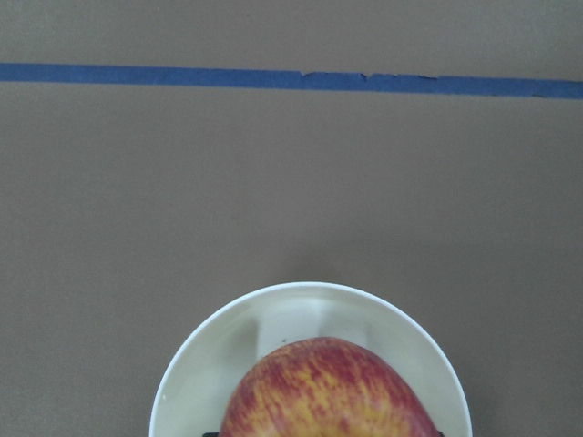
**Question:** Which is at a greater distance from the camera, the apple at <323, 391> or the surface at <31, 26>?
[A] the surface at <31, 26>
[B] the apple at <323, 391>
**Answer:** [A] the surface at <31, 26>

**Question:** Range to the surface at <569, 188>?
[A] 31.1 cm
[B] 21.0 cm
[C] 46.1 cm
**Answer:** [B] 21.0 cm

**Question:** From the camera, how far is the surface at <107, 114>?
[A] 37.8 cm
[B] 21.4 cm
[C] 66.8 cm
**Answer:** [B] 21.4 cm

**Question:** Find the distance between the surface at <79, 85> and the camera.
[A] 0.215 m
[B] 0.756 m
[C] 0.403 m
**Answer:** [A] 0.215 m

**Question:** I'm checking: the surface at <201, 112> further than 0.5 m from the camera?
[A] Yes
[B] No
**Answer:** [B] No

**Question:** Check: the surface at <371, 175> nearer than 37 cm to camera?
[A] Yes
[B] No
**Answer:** [A] Yes

